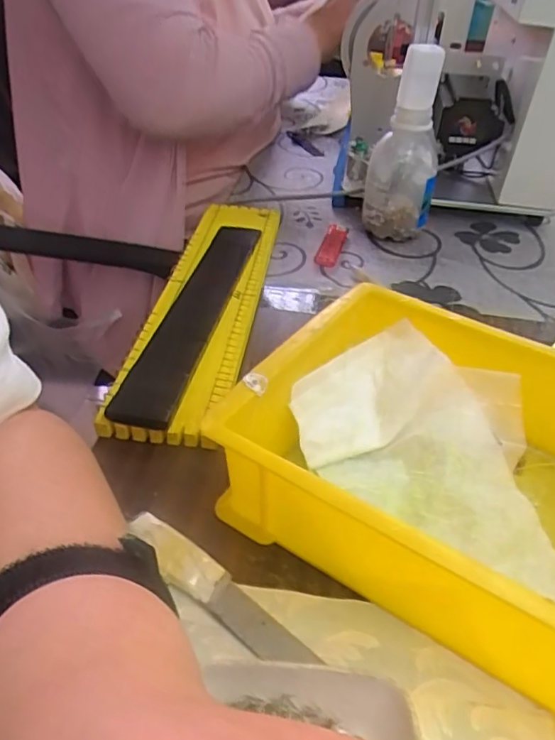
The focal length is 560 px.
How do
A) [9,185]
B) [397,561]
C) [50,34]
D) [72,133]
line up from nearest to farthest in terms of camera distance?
[397,561] < [50,34] < [72,133] < [9,185]

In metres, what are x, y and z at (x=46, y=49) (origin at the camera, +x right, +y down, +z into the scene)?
(-0.258, -0.358, 0.626)

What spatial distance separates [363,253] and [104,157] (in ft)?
1.182

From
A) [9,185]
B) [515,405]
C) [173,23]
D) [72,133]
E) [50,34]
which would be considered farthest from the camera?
[9,185]

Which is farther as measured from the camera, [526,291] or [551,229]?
[551,229]

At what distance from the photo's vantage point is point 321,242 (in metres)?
0.572

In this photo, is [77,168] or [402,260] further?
[77,168]

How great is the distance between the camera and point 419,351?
0.357 m

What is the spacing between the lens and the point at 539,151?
615mm

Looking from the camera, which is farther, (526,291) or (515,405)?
(526,291)

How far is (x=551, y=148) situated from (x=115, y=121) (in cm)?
49.3

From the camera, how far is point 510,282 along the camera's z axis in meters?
0.543

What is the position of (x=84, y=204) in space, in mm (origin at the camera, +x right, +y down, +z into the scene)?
(-264, -227, 767)

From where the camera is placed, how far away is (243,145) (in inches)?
27.50

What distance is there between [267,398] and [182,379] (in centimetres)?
9.4

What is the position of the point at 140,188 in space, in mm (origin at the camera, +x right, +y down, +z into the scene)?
(-174, -230, 712)

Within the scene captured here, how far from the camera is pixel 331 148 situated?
814 mm

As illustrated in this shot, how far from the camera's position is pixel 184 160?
0.669 meters

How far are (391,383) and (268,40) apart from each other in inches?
18.62

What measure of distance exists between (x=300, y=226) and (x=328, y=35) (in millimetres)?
268

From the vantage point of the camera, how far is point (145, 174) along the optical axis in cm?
69.2

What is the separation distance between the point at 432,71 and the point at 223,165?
0.967 feet

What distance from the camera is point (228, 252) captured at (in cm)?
52.9
